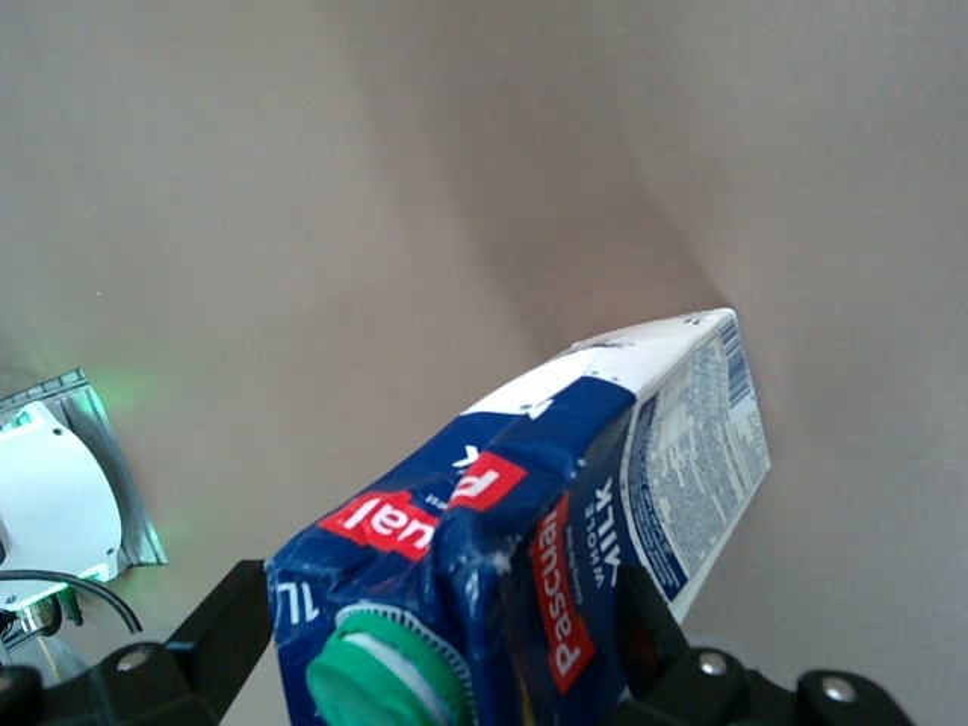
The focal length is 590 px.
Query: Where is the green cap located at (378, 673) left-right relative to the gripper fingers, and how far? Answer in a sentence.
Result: The lateral shift required before the jaws line up with the green cap located at (378, 673) is 7 millimetres to the left.
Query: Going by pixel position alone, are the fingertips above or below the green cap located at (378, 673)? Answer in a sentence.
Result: In the frame, the fingertips are above the green cap located at (378, 673).
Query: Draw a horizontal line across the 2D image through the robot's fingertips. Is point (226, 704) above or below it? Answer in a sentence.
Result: In the 2D image, point (226, 704) is below the robot's fingertips.
